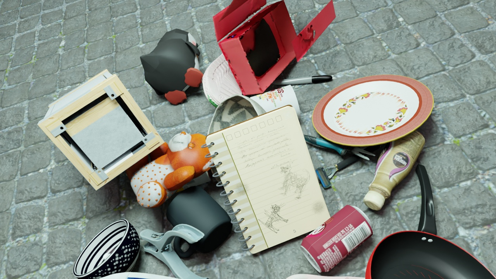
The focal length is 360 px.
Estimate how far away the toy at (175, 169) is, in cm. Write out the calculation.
Opposite edges: (133, 191), (206, 138)
Real span ≈ 16.8 cm
Apparent span = sqrt((206 - 133)^2 + (191 - 138)^2) = 90 px
Depth = focal length * real span / apparent span = 360 * 16.8 / 90 = 67.2 cm
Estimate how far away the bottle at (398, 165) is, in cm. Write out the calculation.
Opposite edges: (419, 132), (364, 203)
Real span ≈ 16.3 cm
Apparent span = sqrt((419 - 364)^2 + (203 - 132)^2) = 90 px
Depth = focal length * real span / apparent span = 360 * 16.3 / 90 = 65.2 cm
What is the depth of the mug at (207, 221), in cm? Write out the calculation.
Opposite edges: (192, 186), (208, 252)
Real span ≈ 12.3 cm
Apparent span = sqrt((208 - 192)^2 + (252 - 186)^2) = 68 px
Depth = focal length * real span / apparent span = 360 * 12.3 / 68 = 65.1 cm
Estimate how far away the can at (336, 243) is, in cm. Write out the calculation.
Opposite edges: (308, 260), (365, 214)
Real span ≈ 12.3 cm
Apparent span = sqrt((365 - 308)^2 + (260 - 214)^2) = 73 px
Depth = focal length * real span / apparent span = 360 * 12.3 / 73 = 60.7 cm
